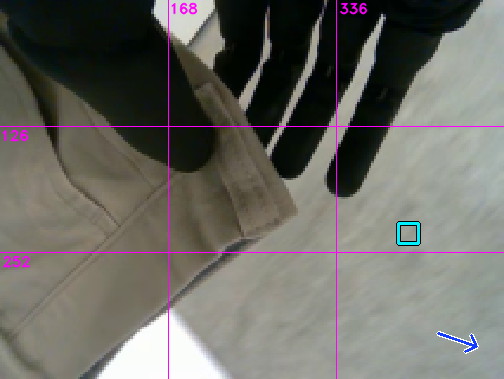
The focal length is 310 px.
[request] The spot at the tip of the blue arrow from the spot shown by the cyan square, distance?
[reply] around 0.190 m
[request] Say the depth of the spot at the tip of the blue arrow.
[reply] around 0.470 m
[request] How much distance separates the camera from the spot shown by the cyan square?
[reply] around 0.548 m
